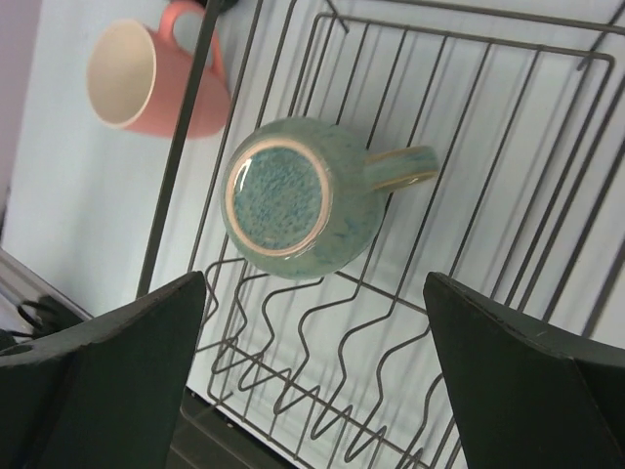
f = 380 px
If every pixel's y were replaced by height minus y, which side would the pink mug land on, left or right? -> Left
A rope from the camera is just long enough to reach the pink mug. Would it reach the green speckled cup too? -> Yes
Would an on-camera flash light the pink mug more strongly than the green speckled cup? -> No
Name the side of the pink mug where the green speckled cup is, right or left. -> Right
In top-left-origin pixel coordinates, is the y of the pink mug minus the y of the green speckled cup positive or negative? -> Negative
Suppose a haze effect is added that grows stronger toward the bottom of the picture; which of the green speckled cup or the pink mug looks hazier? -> The green speckled cup
